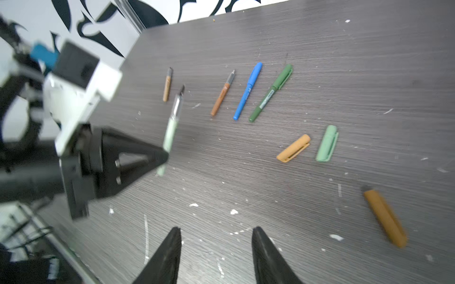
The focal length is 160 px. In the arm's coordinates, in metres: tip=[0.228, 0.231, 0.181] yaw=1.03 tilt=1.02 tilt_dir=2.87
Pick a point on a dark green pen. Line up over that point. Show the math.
Dark green pen: pixel (270, 94)
Where the gripper would land: (262, 235)
Gap right in the picture ≈ 0.051 m
Gap up in the picture ≈ 0.229 m
Picture right, in the arm's axes = (cos(yaw), sin(yaw)) = (cos(1.03), sin(1.03)) = (0.515, 0.857)
Picture up, in the arm's axes = (-sin(yaw), cos(yaw)) = (-0.857, 0.515)
Move = gap right × picture right + gap up × picture up = 0.051 × (0.515, 0.857) + 0.229 × (-0.857, 0.515) = (-0.170, 0.162) m
New position = tip + move = (0.228, 0.231) + (-0.170, 0.162) = (0.058, 0.393) m
Length of the move = √((-0.170)² + 0.162²) = 0.235 m
Already lined up (within 0.02 m)? 0.235 ≥ 0.02, so no
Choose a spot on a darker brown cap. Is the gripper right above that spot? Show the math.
Darker brown cap: pixel (385, 218)
Where the gripper would land: (262, 235)
Gap right in the picture ≈ 0.145 m
Gap up in the picture ≈ 0.015 m
Picture right, in the arm's axes = (cos(yaw), sin(yaw)) = (cos(1.03), sin(1.03)) = (0.515, 0.857)
Picture up, in the arm's axes = (-sin(yaw), cos(yaw)) = (-0.857, 0.515)
Move = gap right × picture right + gap up × picture up = 0.145 × (0.515, 0.857) + 0.015 × (-0.857, 0.515) = (0.062, 0.132) m
New position = tip + move = (0.228, 0.231) + (0.062, 0.132) = (0.290, 0.363) m
Length of the move = √(0.062² + 0.132²) = 0.146 m
Lined up (within 0.02 m)? 0.146 ≥ 0.02, so no
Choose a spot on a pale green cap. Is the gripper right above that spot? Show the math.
Pale green cap: pixel (327, 143)
Where the gripper would land: (262, 235)
Gap right in the picture ≈ 0.116 m
Gap up in the picture ≈ 0.113 m
Picture right, in the arm's axes = (cos(yaw), sin(yaw)) = (cos(1.03), sin(1.03)) = (0.515, 0.857)
Picture up, in the arm's axes = (-sin(yaw), cos(yaw)) = (-0.857, 0.515)
Move = gap right × picture right + gap up × picture up = 0.116 × (0.515, 0.857) + 0.113 × (-0.857, 0.515) = (-0.037, 0.158) m
New position = tip + move = (0.228, 0.231) + (-0.037, 0.158) = (0.191, 0.389) m
Length of the move = √((-0.037)² + 0.158²) = 0.162 m
Lined up (within 0.02 m)? 0.162 ≥ 0.02, so no
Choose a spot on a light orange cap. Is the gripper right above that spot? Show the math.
Light orange cap: pixel (293, 148)
Where the gripper would land: (262, 235)
Gap right in the picture ≈ 0.068 m
Gap up in the picture ≈ 0.114 m
Picture right, in the arm's axes = (cos(yaw), sin(yaw)) = (cos(1.03), sin(1.03)) = (0.515, 0.857)
Picture up, in the arm's axes = (-sin(yaw), cos(yaw)) = (-0.857, 0.515)
Move = gap right × picture right + gap up × picture up = 0.068 × (0.515, 0.857) + 0.114 × (-0.857, 0.515) = (-0.063, 0.117) m
New position = tip + move = (0.228, 0.231) + (-0.063, 0.117) = (0.165, 0.348) m
Length of the move = √((-0.063)² + 0.117²) = 0.133 m
Lined up (within 0.02 m)? 0.133 ≥ 0.02, so no
